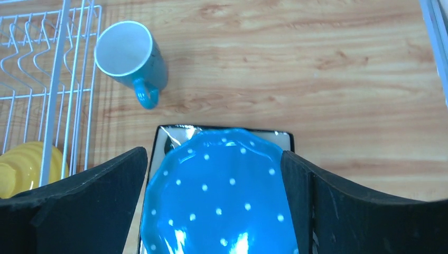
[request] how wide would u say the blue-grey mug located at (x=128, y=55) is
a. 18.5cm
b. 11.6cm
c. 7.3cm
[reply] c
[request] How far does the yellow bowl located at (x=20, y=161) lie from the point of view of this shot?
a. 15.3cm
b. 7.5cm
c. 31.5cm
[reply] c
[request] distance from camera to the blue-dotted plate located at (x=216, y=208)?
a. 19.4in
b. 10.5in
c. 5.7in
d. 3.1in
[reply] b
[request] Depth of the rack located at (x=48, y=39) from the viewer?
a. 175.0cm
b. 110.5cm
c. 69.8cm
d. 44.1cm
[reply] d
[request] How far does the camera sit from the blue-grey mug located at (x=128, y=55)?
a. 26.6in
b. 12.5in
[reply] b
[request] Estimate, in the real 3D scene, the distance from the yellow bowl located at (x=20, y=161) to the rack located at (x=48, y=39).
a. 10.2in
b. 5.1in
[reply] a
